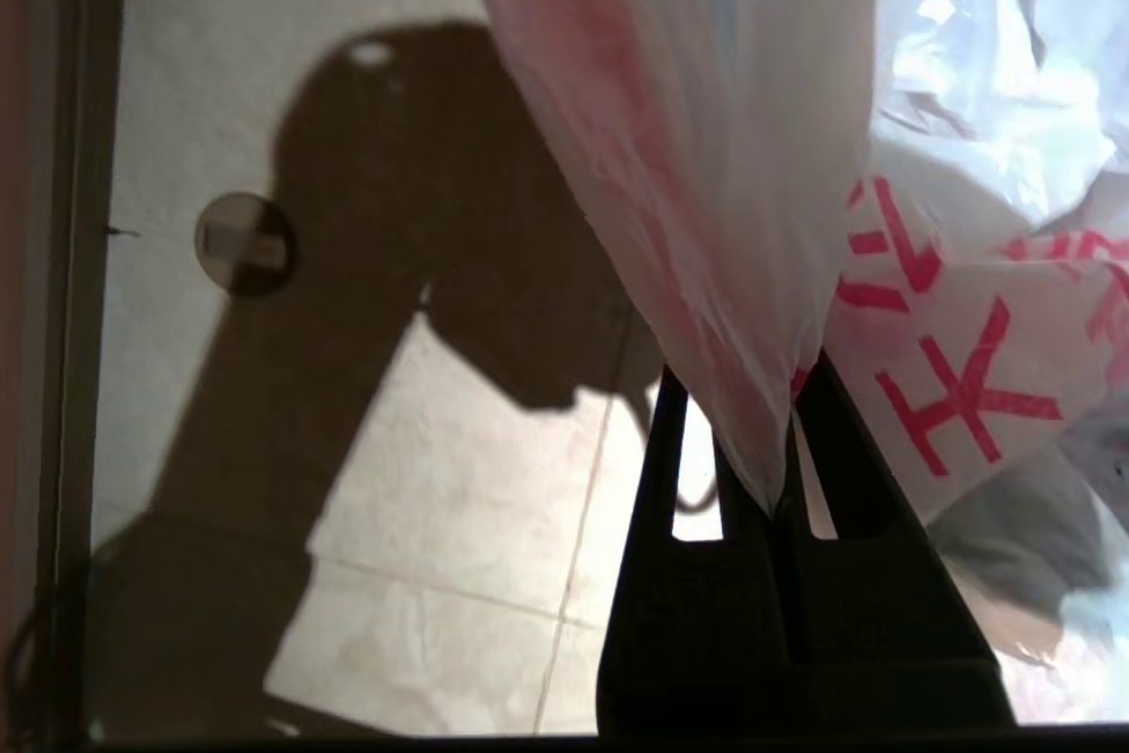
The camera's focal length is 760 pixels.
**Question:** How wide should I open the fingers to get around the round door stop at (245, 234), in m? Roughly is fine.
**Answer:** 0.06 meters

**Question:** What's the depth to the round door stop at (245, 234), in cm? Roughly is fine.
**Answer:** 44 centimeters

